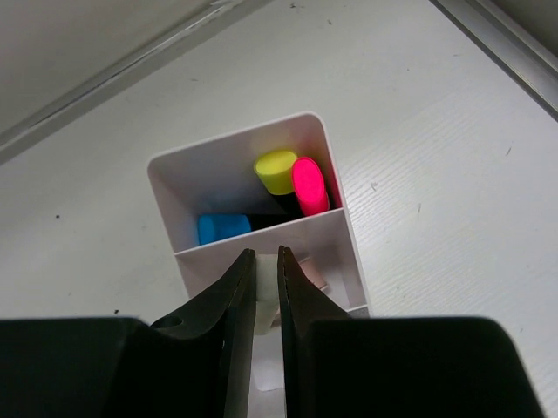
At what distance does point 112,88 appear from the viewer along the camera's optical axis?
359mm

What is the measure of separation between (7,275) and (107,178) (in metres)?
0.126

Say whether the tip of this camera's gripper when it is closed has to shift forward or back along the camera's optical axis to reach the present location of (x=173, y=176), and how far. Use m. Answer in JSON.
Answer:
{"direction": "forward", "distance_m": 0.041}

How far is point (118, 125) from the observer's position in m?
0.345

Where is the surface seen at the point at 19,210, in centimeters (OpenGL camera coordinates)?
(-25.5, 0.1, -33.2)

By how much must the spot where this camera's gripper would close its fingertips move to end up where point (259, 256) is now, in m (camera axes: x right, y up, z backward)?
(-0.003, 0.001, 0.013)

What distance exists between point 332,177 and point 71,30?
313 millimetres

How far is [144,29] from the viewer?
1.216 feet

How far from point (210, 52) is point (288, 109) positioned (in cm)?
10.9

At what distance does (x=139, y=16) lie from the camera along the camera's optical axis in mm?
356

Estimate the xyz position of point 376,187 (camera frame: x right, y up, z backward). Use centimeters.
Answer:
(8.2, 2.0, -29.6)

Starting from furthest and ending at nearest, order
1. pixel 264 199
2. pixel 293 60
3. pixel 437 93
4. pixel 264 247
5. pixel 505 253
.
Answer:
pixel 293 60
pixel 437 93
pixel 505 253
pixel 264 199
pixel 264 247

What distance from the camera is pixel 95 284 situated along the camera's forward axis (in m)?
0.303

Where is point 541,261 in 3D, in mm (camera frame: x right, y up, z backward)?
(204, -39, -265)

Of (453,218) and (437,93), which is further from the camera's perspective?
(437,93)

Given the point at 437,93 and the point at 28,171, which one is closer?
the point at 437,93

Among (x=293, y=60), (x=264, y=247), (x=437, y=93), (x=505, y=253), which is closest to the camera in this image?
(x=264, y=247)

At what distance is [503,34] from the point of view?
33.2cm

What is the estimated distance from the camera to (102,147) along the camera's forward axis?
340mm

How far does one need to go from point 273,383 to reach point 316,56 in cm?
29.9

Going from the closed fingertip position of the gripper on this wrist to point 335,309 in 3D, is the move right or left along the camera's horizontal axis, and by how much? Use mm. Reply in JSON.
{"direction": "right", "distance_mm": 18}

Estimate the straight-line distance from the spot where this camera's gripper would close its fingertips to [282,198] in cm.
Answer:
8.4

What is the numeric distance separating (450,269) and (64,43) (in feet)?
1.349

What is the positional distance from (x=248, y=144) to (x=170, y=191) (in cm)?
5.3

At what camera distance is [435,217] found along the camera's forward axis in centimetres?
28.4

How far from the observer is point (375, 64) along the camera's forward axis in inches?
12.95

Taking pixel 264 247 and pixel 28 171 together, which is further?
pixel 28 171
